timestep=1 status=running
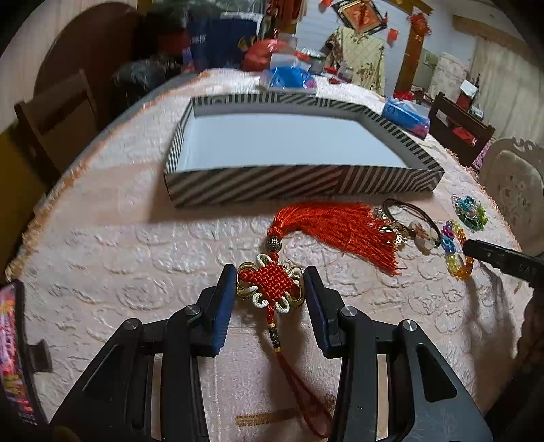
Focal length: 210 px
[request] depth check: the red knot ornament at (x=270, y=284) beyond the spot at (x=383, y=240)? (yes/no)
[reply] no
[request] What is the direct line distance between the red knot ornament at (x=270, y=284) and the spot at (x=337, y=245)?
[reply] about 6.7 cm
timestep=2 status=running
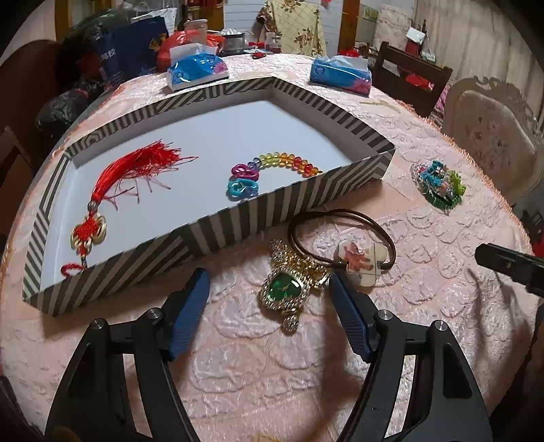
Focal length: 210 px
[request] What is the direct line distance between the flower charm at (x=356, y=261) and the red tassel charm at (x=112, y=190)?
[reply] about 22.3 cm
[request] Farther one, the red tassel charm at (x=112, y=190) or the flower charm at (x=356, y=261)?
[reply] the red tassel charm
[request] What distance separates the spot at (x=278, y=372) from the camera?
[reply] about 9.0 cm
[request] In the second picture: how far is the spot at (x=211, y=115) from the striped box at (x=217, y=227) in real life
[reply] about 20.5 cm
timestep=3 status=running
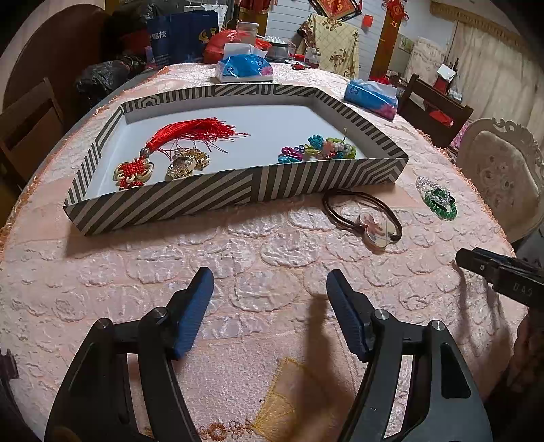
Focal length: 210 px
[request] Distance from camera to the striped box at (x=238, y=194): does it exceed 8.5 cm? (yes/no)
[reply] yes
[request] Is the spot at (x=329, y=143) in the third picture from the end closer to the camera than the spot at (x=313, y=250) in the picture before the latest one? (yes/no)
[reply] no
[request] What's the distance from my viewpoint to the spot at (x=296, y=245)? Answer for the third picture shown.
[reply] about 14.6 cm
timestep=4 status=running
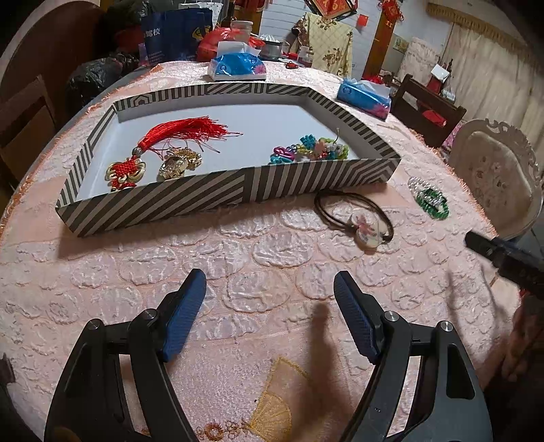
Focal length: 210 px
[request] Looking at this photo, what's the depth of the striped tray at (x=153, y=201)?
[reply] about 12.4 cm
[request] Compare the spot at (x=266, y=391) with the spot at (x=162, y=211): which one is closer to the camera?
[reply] the spot at (x=266, y=391)
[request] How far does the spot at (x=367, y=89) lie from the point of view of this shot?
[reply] about 39.0 cm
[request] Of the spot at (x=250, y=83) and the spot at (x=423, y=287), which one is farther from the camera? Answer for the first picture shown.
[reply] the spot at (x=250, y=83)
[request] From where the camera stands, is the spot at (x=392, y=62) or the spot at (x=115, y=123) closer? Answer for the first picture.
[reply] the spot at (x=115, y=123)
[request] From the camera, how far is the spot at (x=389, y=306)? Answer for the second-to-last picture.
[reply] about 12.1 cm
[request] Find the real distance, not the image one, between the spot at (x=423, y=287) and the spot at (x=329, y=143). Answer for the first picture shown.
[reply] about 21.6 cm
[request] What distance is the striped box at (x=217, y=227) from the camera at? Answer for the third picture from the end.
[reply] about 11.1 cm
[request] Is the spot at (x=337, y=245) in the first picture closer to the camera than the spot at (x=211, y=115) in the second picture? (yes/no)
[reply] yes
